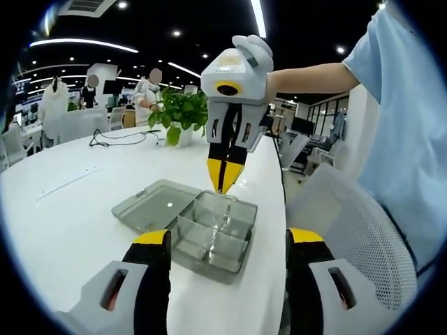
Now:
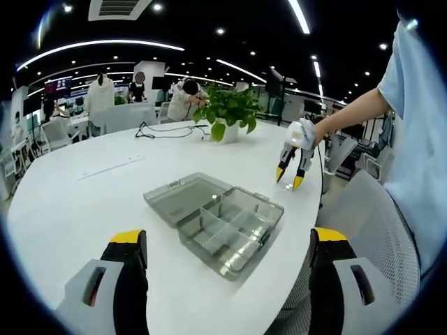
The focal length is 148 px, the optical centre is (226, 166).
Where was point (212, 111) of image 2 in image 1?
[167, 115]
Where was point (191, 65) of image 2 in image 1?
[142, 68]
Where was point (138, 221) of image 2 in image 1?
[112, 239]
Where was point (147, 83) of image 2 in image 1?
[98, 87]
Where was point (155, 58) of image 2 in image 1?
[109, 60]
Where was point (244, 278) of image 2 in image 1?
[238, 278]
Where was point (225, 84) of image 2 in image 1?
[174, 88]
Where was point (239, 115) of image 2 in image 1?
[194, 118]
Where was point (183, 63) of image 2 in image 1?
[135, 66]
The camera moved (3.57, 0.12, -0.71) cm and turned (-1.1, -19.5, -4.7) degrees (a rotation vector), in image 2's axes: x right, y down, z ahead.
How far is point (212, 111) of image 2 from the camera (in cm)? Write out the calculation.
Match in image 1: (167, 115)
Lens distortion: too large to triangulate
Depth ≈ 67.7 cm
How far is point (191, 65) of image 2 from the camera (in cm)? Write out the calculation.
Match in image 1: (142, 68)
Lens distortion: too large to triangulate
Depth ≈ 473.8 cm
